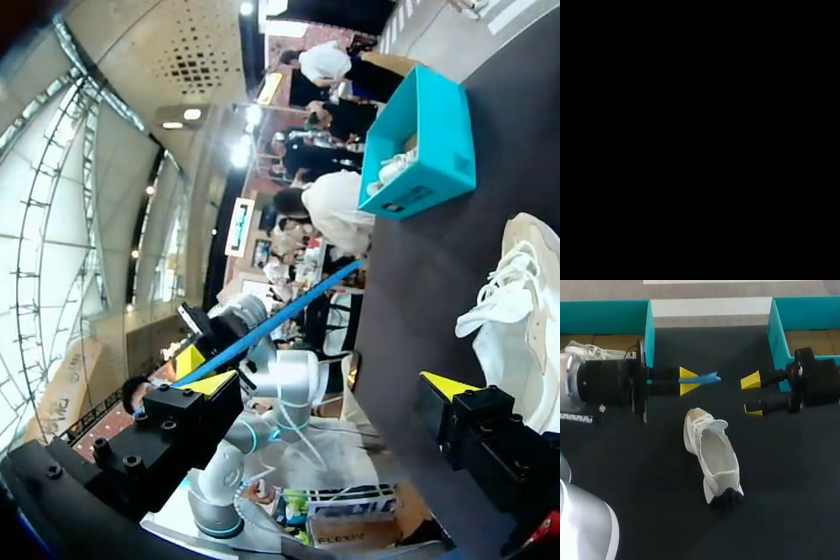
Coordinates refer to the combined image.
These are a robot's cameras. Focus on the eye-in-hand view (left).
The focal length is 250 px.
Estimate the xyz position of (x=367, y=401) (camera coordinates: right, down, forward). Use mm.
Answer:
(274, 409, 708)

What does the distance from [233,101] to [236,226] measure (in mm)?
3246

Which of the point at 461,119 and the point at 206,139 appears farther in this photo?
the point at 206,139

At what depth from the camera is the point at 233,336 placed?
29.3 centimetres

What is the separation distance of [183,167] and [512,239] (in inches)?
271.72

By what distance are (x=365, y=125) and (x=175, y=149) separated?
496.0 centimetres

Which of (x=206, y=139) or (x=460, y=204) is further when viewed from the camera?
(x=206, y=139)

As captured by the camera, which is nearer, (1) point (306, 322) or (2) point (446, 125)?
(2) point (446, 125)

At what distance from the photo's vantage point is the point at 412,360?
19.52 inches

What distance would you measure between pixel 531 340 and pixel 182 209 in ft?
22.556

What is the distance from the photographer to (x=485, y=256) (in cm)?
30.3

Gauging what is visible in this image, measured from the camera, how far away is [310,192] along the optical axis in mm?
1248

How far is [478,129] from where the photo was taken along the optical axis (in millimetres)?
305

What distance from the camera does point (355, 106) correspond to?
2408 millimetres

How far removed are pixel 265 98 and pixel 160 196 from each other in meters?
3.400

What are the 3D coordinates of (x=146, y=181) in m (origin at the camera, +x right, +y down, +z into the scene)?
(-3.268, -2.280, 4.880)

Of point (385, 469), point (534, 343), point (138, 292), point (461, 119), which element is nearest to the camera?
point (534, 343)

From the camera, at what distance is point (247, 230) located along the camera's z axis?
20.157 feet

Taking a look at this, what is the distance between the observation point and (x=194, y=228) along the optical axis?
6294 millimetres

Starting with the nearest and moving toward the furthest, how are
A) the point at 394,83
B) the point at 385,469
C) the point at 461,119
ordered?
the point at 461,119, the point at 385,469, the point at 394,83

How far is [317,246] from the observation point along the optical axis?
2.726 m

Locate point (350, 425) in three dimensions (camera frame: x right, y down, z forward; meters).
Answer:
(0.309, 0.699, 0.994)

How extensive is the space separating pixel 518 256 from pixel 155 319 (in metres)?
6.915
